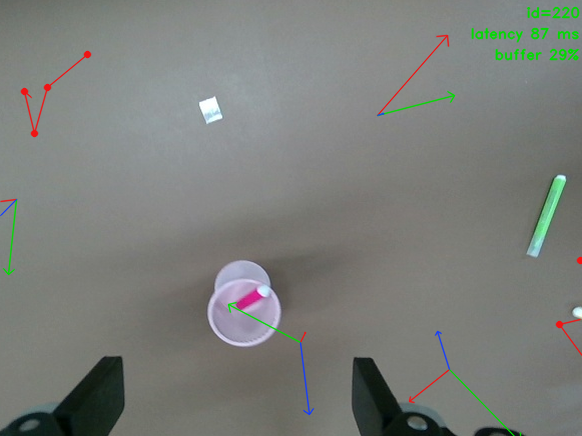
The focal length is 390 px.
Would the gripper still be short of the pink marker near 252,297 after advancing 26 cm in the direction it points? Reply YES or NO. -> YES.
